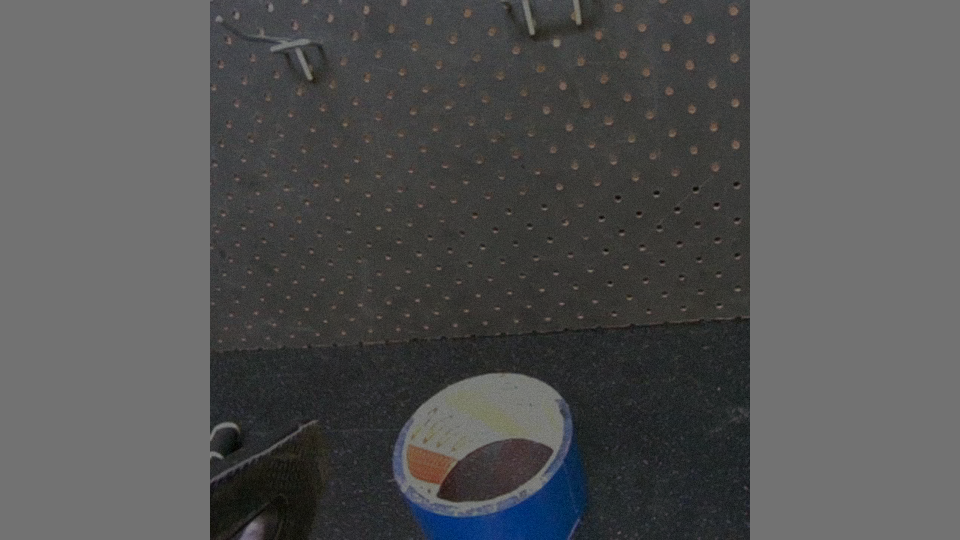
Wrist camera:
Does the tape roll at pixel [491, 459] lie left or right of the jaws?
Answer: left
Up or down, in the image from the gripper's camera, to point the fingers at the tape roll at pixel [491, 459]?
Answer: down
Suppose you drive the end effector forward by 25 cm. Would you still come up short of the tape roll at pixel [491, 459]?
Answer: no
